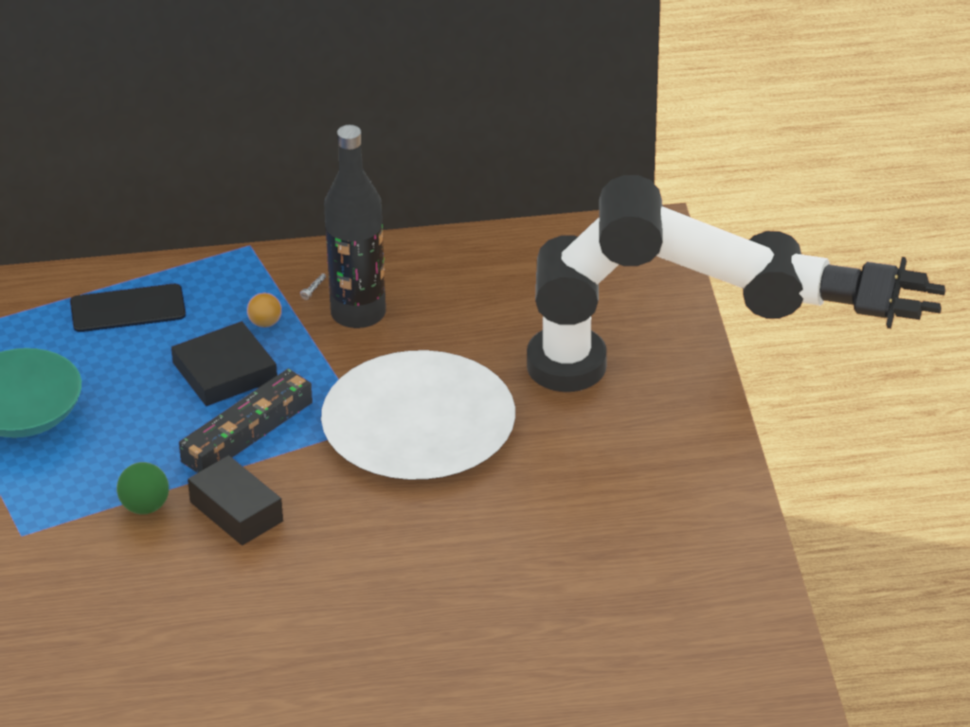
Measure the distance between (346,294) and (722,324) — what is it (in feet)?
1.676

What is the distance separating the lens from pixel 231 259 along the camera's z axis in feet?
13.398

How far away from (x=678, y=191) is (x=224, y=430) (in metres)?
1.997

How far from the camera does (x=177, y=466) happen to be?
148.04 inches

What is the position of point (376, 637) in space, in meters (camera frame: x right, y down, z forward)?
(-0.131, 0.330, 3.524)

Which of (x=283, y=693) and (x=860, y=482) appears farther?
(x=860, y=482)

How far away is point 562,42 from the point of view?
4.307 meters

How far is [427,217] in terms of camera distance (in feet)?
14.710

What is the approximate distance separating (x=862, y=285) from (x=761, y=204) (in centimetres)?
173.8

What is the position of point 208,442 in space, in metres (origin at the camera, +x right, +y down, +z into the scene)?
(-0.353, 0.101, 3.739)

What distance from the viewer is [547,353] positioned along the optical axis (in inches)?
151.98

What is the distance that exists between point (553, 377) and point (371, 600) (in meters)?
0.447

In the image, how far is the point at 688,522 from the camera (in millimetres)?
3671

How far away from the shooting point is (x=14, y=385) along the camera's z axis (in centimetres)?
387.1

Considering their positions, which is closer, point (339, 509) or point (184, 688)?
point (184, 688)

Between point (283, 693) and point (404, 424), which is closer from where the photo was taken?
point (283, 693)

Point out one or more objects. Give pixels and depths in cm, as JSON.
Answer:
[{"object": "bottle", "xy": [354, 239], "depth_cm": 386.8}, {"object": "box", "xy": [224, 363], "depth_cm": 386.8}]

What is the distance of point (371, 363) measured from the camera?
3.884 m
